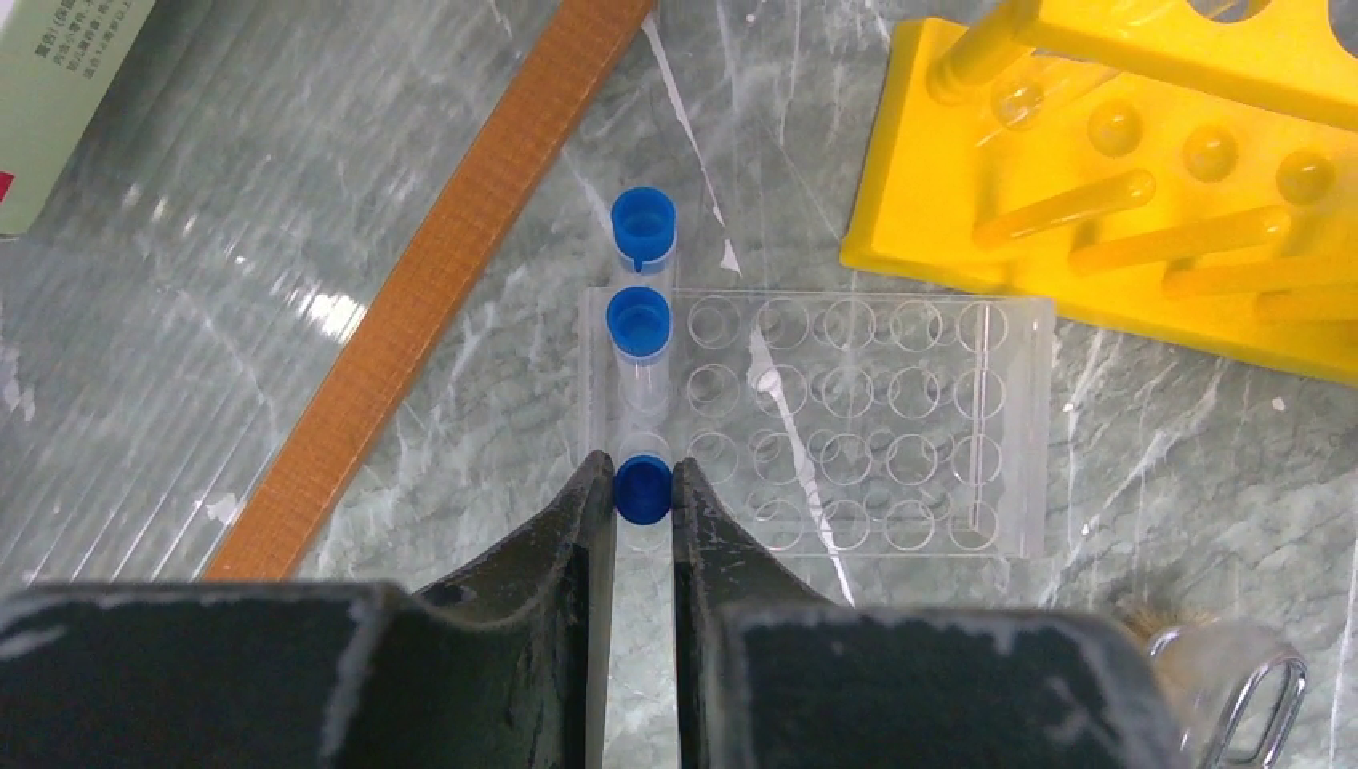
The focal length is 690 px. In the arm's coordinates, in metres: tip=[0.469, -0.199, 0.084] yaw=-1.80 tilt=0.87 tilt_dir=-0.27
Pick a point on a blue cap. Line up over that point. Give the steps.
Blue cap: at (642, 473)
Spot straight below the gripper: (649, 470)
Error right in the image: about -0.001 m
Error up in the image: about 0.001 m
Image right, in the arm's axes = (cos(yaw), sin(yaw)) = (cos(-1.80), sin(-1.80)) = (-0.227, -0.974)
Image up, in the arm's axes = (-sin(yaw), cos(yaw)) = (0.974, -0.227)
Move = error right * image right + error up * image up = -0.001 * (-0.227, -0.974) + 0.001 * (0.974, -0.227) = (0.001, 0.001) m
Target = tip + move = (0.469, -0.199) + (0.001, 0.001) = (0.470, -0.198) m
Length of the move = sqrt(0.001^2 + 0.001^2) = 0.001 m
Lined up to begin with (within 0.02 m)? 0.001 < 0.02, so yes
